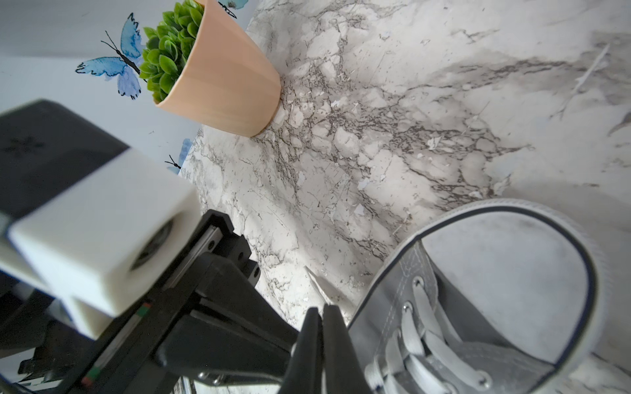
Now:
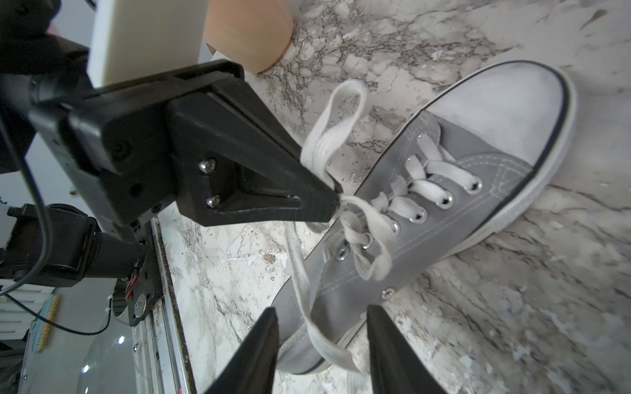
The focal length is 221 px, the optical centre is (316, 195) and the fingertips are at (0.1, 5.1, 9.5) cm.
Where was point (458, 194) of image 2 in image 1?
[463, 389]
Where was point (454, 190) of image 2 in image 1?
[457, 384]
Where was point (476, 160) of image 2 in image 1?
[482, 352]
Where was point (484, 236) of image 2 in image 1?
out of view
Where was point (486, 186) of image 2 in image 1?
[497, 383]
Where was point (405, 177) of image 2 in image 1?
[400, 346]
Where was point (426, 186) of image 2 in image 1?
[423, 374]
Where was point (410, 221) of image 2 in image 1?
out of view
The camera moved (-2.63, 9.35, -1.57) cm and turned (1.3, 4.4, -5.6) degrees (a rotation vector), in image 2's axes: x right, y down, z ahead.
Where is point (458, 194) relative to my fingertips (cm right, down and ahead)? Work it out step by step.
Match in image 1: (463, 389)
Lens distortion: small
Without the rotation = (463, 389) rotated by (-1.3, -4.4, 5.6) degrees = (423, 402)
Shift in y = 402 - 194 = 208 px
Pixels from centre = 402 - 195 = 207 px
Depth = (focal length × move down - pixels from centre × move ahead) / shift = (221 × 9.35 - 207 × (-1.57)) / 208 = (2066.35 - (-324.99)) / 208 = 2391.34 / 208 = 11.5 cm
Right of the camera = (x - centre x) × depth / focal length = (458 - 316) × 11.5 / 221 = 7.4 cm
Down from the camera = (y - centre y) × depth / focal length = (194 - 195) × 11.5 / 221 = -0.1 cm
From the fingertips = (right, down, depth) - fingertips = (7.4, -0.1, 11.5) - (0.1, 5.1, 9.5) = (7.3, -5.2, 2.0) cm
Between the fingers? no
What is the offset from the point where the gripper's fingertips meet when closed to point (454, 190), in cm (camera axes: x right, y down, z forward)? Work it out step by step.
Match in image 1: (457, 384)
Lens distortion: small
Without the rotation = (457, 384) rotated by (-1.3, -4.4, 5.6) degrees = (418, 397)
Shift in y = 397 - 190 = 207 px
Pixels from centre = 397 - 195 = 202 px
Depth = (focal length × move down - pixels from centre × move ahead) / shift = (221 × 9.35 - 202 × (-1.57)) / 207 = (2066.35 - (-317.14)) / 207 = 2383.49 / 207 = 11.5 cm
Right of the camera = (x - centre x) × depth / focal length = (454 - 316) × 11.5 / 221 = 7.2 cm
Down from the camera = (y - centre y) × depth / focal length = (190 - 195) × 11.5 / 221 = -0.3 cm
From the fingertips = (right, down, depth) - fingertips = (7.2, -0.3, 11.5) - (0.1, 5.1, 9.5) = (7.1, -5.4, 2.0) cm
Between the fingers? no
